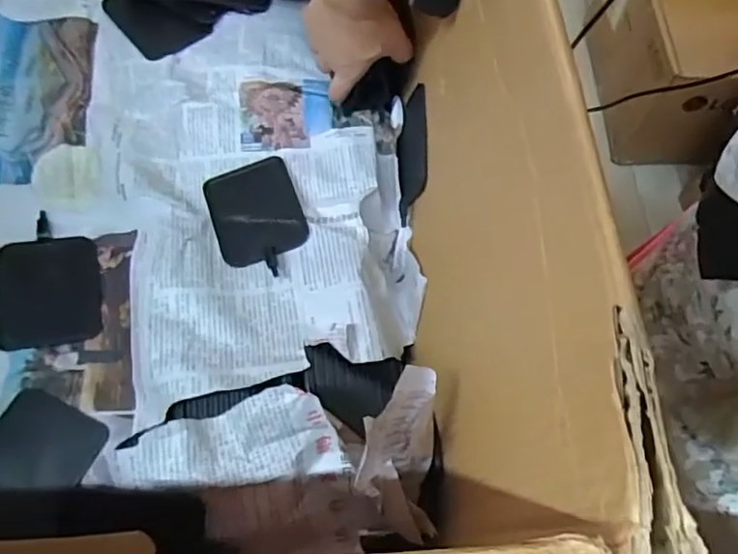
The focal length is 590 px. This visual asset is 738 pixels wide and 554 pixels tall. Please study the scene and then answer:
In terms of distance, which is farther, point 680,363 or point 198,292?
point 198,292

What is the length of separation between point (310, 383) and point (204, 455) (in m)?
0.097

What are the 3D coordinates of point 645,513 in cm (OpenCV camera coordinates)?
(7.1, 6.1, 15.1)

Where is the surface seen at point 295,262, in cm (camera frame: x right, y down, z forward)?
(-6.4, -1.2, 51.5)

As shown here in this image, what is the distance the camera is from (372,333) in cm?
48.6

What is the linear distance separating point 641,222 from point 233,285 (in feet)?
2.802

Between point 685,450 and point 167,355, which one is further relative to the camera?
point 167,355

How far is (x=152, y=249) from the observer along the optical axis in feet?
1.659

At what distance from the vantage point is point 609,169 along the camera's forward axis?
1.120 metres

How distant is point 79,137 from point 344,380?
1.163ft

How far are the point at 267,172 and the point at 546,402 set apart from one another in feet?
1.285

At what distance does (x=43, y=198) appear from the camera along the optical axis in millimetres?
536

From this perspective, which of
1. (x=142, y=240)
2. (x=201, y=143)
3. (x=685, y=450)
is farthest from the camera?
(x=201, y=143)

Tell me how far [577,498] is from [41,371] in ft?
1.437

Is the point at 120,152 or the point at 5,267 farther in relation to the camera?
the point at 120,152

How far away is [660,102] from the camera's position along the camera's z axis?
3.146ft

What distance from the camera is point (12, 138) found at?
0.564m

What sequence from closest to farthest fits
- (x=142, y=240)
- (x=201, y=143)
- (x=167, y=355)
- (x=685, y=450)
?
(x=685, y=450)
(x=167, y=355)
(x=142, y=240)
(x=201, y=143)

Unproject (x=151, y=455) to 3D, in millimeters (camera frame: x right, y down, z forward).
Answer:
(-150, 123, 405)

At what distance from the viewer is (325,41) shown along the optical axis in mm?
493

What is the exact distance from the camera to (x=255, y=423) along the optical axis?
0.427 metres

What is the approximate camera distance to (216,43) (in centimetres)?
61.5

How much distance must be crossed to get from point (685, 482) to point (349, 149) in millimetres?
385
